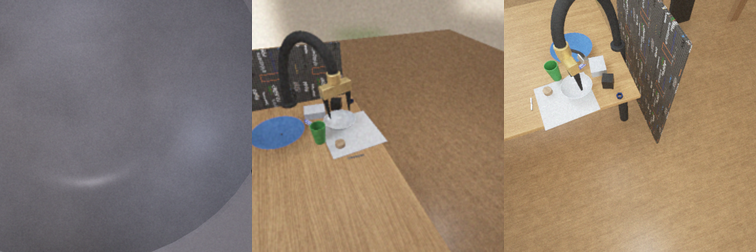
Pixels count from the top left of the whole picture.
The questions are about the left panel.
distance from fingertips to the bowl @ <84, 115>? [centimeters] I estimate 6cm.
